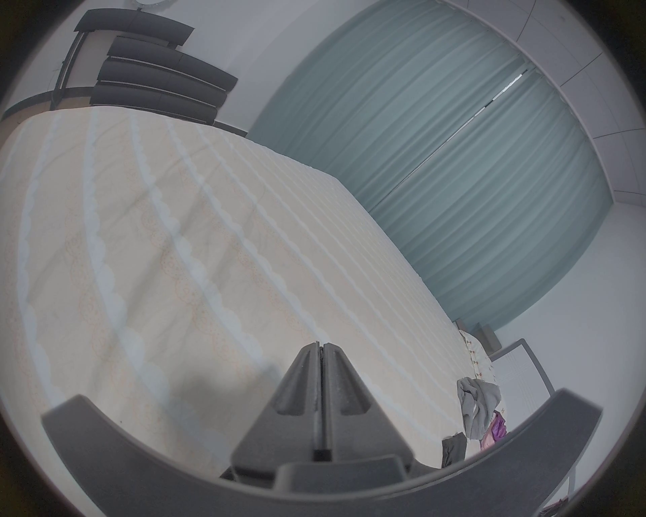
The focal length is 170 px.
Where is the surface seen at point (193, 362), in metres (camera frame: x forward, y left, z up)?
(0.097, 0.093, -0.075)

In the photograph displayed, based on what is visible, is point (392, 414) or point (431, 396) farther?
point (431, 396)

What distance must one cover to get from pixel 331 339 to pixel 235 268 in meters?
0.14

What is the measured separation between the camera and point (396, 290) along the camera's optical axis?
51.2 cm

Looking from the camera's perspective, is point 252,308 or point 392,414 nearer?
point 252,308

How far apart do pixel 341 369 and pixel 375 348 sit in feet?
0.72

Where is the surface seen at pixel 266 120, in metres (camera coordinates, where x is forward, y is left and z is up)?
(1.563, 0.615, 1.521)

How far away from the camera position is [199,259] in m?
0.15

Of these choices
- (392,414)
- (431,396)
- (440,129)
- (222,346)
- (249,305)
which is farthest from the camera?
(440,129)

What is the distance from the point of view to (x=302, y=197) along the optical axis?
0.44 metres

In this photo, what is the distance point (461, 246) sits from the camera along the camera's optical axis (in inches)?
46.88

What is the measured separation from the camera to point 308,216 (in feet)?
1.28

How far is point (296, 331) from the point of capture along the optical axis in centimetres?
18.1

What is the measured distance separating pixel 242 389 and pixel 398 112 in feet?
5.77

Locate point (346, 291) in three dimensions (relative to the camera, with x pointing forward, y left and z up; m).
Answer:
(0.304, -0.043, -0.058)

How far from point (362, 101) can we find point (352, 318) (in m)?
1.73

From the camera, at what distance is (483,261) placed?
3.725 feet

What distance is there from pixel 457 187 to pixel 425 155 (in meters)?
0.35

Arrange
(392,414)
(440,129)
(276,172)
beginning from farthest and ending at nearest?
(440,129)
(276,172)
(392,414)

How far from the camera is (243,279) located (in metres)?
0.17

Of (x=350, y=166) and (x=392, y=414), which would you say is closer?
(x=392, y=414)

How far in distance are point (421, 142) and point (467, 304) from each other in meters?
1.45

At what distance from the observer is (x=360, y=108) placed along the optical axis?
119.4cm
